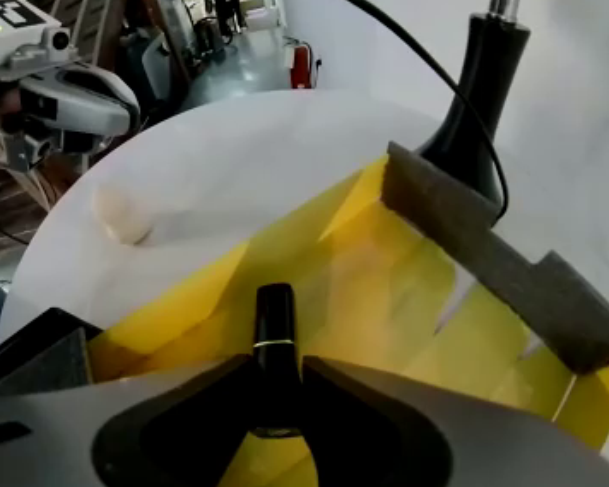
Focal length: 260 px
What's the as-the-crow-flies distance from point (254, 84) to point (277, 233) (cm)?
Around 237.3 cm.
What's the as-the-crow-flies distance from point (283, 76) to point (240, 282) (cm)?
Around 245.1 cm.
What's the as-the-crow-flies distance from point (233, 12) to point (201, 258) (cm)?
Around 428.3 cm.
